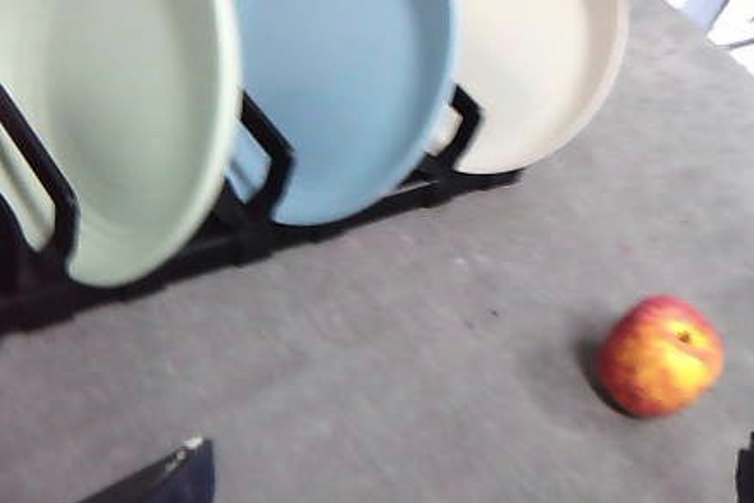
proximity winner the green plate vs the apple: the green plate
object width the apple: 7.9 centimeters
